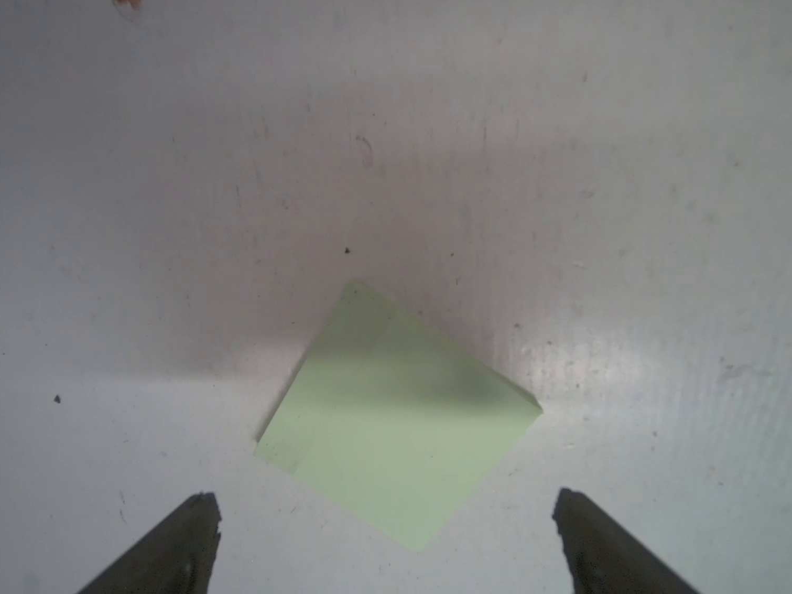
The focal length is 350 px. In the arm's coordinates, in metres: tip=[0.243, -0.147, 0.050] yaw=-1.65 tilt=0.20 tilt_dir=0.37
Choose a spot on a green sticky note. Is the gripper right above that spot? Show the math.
Green sticky note: pixel (394, 422)
Going straight down, the gripper lands at: (373, 405)
Error right in the image ≈ 0.009 m
Error up in the image ≈ -0.006 m
Image right, in the arm's axes = (cos(yaw), sin(yaw)) = (cos(-1.65), sin(-1.65)) = (-0.079, -0.997)
Image up, in the arm's axes = (-sin(yaw), cos(yaw)) = (0.997, -0.079)
Move = error right · image right + error up · image up = 0.009 · (-0.079, -0.997) + (-0.006) · (0.997, -0.079) = (-0.007, -0.008) m
New position = tip + move = (0.243, -0.147) + (-0.007, -0.008) = (0.236, -0.155) m
Distance to move = √((-0.007)² + (-0.008)²) = 0.011 m
Lined up (within 0.02 m)? 0.011 < 0.02, so yes
